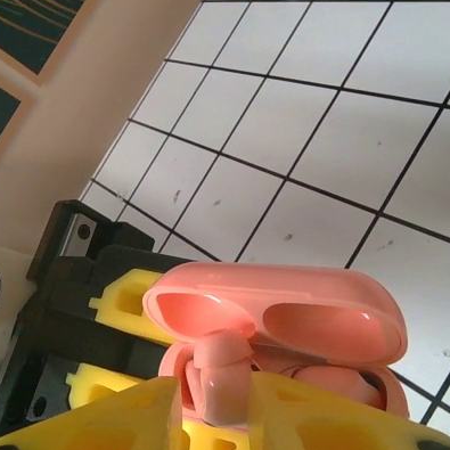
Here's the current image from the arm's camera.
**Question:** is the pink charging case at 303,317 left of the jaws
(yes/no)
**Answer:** no

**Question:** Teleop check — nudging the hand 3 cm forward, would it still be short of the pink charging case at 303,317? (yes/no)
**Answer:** no

